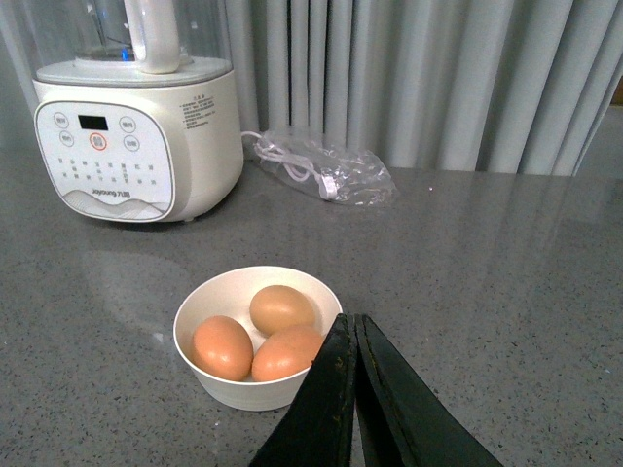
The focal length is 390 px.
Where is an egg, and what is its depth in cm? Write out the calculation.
Location: (221, 342)
Endpoints: (192, 341), (252, 353)
Apparent size = sqrt((252 - 192)^2 + (353 - 341)^2) = 61 px
Actual size: about 4.3 cm
Depth = focal length * actual size / apparent size = 390 * 4.3 / 61 = 27.5 cm
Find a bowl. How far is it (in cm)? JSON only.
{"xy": [228, 292], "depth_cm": 31.9}
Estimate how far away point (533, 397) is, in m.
0.279
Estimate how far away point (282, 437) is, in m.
0.061
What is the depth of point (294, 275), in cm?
32.3
